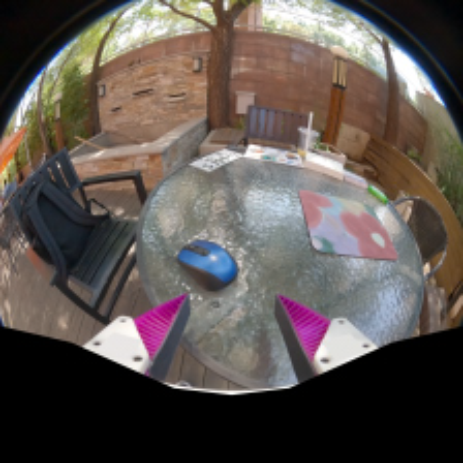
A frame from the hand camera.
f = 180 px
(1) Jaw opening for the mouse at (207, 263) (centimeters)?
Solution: 5.4 centimeters
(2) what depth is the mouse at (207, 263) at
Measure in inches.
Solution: 9.3 inches
